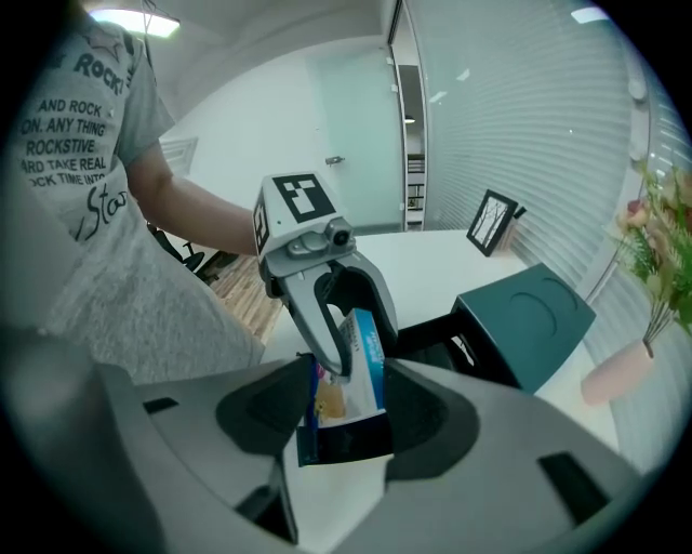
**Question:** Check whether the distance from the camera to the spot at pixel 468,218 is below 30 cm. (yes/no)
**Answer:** no

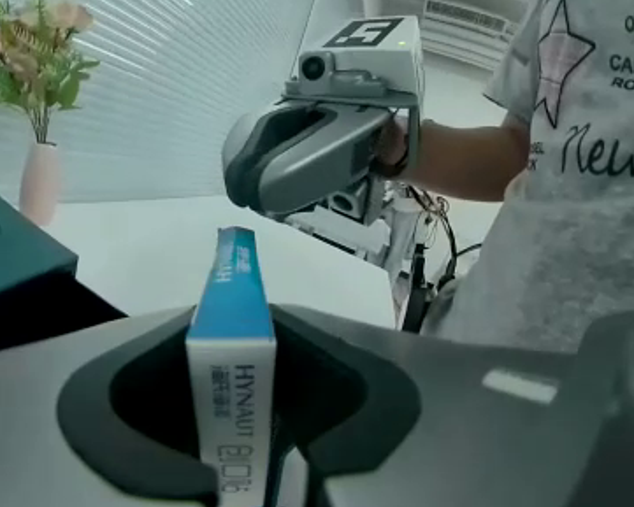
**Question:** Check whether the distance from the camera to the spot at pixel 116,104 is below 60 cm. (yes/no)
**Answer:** yes

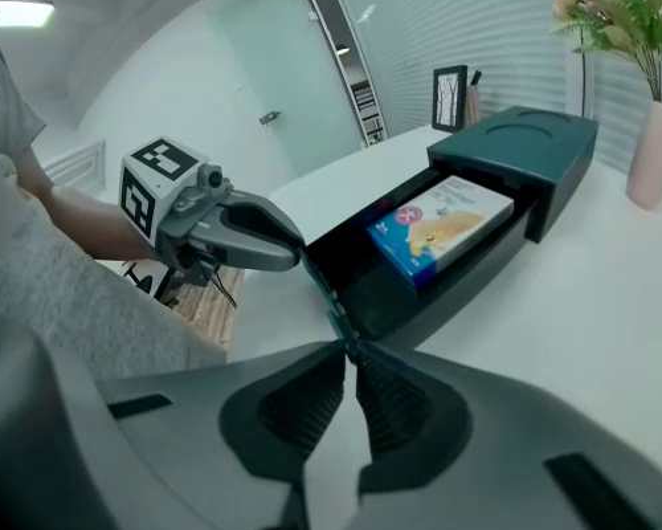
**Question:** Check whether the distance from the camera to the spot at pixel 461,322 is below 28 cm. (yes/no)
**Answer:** yes

